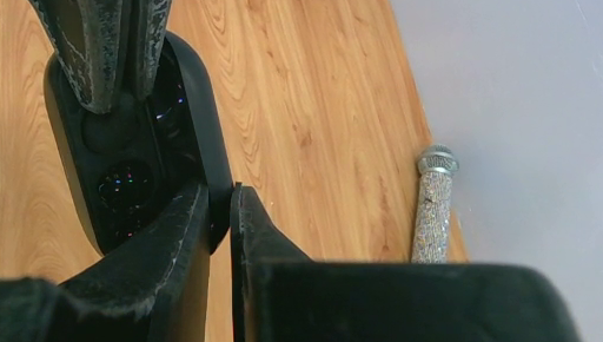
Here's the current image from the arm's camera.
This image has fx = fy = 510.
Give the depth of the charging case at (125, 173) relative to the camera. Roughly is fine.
13 centimeters

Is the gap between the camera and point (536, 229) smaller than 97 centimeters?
yes

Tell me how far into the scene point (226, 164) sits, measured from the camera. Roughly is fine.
14 centimeters

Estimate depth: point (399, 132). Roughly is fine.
71 centimeters

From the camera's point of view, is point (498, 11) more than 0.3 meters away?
yes

